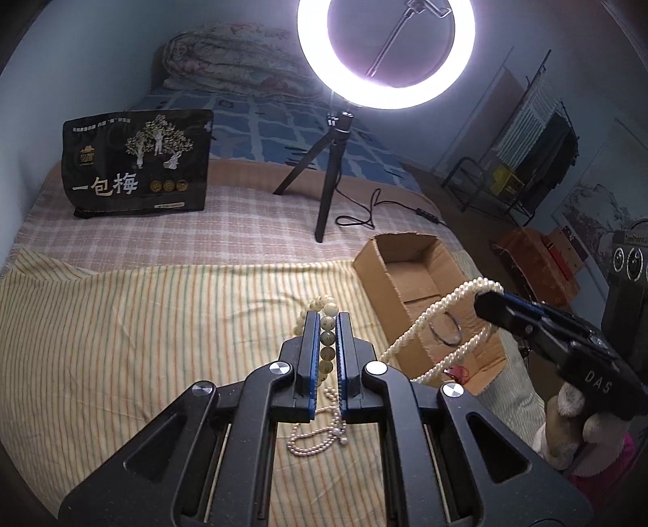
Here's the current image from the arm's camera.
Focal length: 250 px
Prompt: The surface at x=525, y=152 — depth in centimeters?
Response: 151.8

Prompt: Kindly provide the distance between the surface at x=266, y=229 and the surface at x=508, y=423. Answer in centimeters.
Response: 55.0

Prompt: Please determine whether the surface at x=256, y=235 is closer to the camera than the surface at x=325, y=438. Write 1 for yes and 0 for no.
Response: 0

